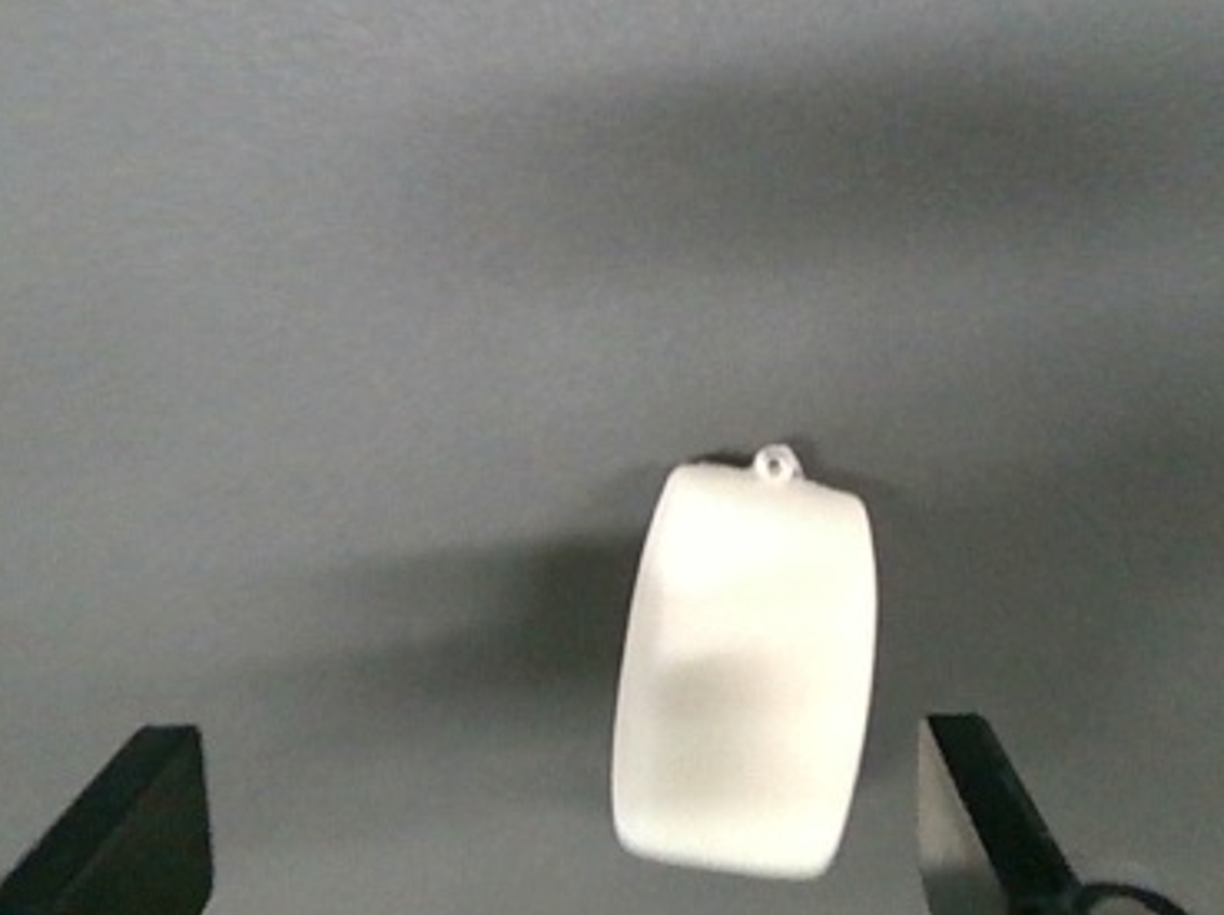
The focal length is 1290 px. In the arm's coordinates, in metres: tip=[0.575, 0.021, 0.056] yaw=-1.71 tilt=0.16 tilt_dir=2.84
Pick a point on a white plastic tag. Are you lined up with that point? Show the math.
White plastic tag: pixel (738, 671)
Spot straight below the gripper: (599, 598)
Gap right in the image ~ 0.023 m
Gap up in the image ~ 0.002 m
Image right, in the arm's axes = (cos(yaw), sin(yaw)) = (cos(-1.71), sin(-1.71)) = (-0.139, -0.990)
Image up, in the arm's axes = (-sin(yaw), cos(yaw)) = (0.990, -0.139)
Move = gap right * image right + gap up * image up = 0.023 * (-0.139, -0.990) + 0.002 * (0.990, -0.139) = (-0.001, -0.023) m
Target = tip + move = (0.575, 0.021) + (-0.001, -0.023) = (0.574, -0.002) m
Distance to move = sqrt((-0.001)**2 + (-0.023)**2) = 0.023 m
Lined up (within 0.02 m)? 0.023 >= 0.02, so no
